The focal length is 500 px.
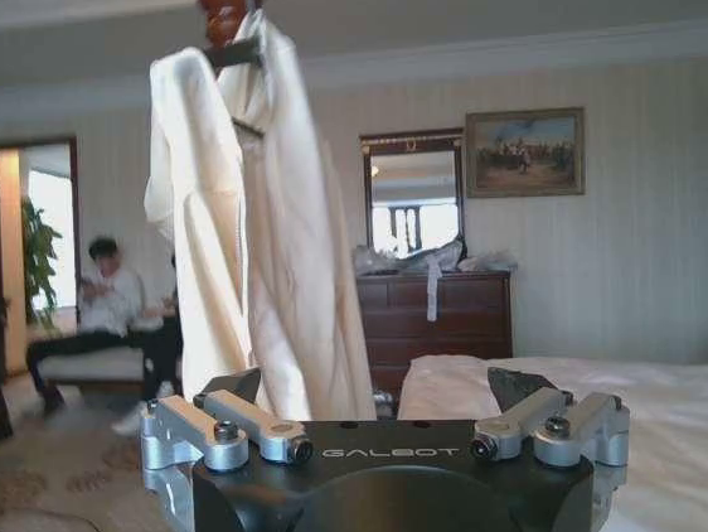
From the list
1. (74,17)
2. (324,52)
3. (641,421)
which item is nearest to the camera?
(641,421)

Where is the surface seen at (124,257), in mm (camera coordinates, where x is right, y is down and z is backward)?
(-1877, -67, -4016)

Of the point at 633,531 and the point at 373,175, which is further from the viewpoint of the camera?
the point at 373,175

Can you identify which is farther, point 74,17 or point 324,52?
point 324,52

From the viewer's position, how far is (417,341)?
126.04 inches

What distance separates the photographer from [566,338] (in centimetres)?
351.8

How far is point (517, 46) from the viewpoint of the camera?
3548 millimetres

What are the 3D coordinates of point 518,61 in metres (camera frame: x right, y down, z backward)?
(1.179, -1.471, -3.551)

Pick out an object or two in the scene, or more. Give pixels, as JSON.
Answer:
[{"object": "hanging clothes", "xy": [260, 232]}]

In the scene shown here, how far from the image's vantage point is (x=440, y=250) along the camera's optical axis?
10.672 feet

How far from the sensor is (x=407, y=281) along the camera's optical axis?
320.4 centimetres

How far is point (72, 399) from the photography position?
3648mm

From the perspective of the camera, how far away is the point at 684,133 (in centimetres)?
340.1

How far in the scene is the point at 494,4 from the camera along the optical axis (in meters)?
3.014

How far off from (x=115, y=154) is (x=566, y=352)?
3.797 metres

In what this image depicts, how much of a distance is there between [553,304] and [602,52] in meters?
1.805

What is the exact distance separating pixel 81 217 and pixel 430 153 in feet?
9.461

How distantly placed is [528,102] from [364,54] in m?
1.236
